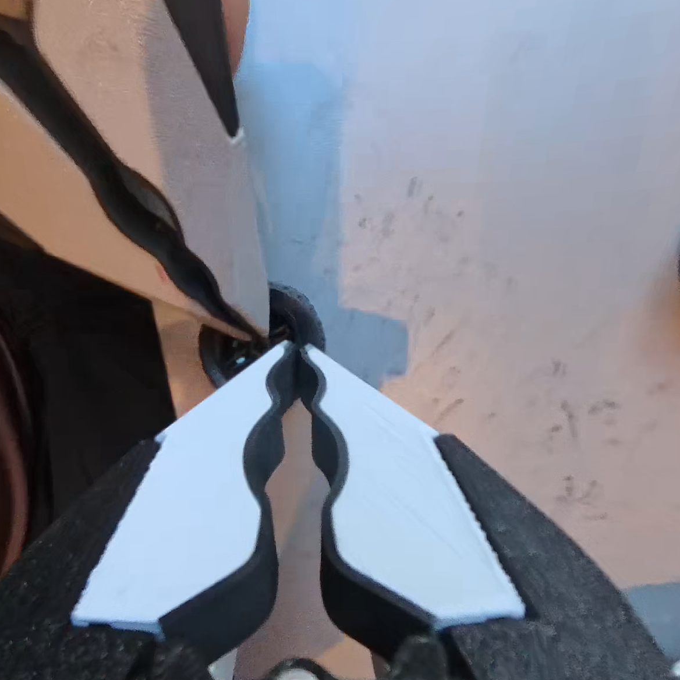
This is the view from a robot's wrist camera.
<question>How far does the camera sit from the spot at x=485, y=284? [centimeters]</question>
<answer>18.1 cm</answer>
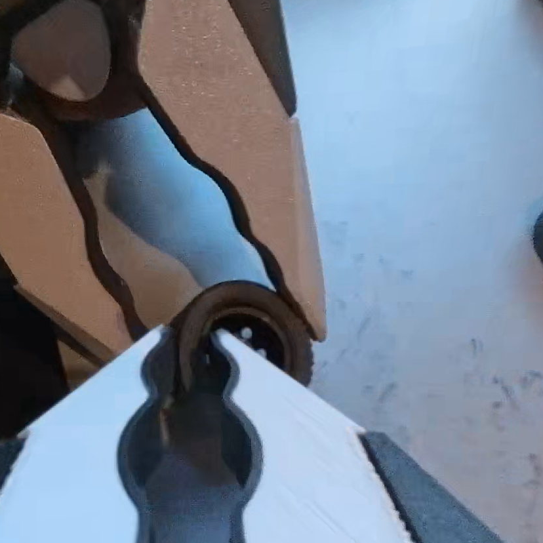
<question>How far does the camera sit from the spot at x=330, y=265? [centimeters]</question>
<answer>20.8 cm</answer>
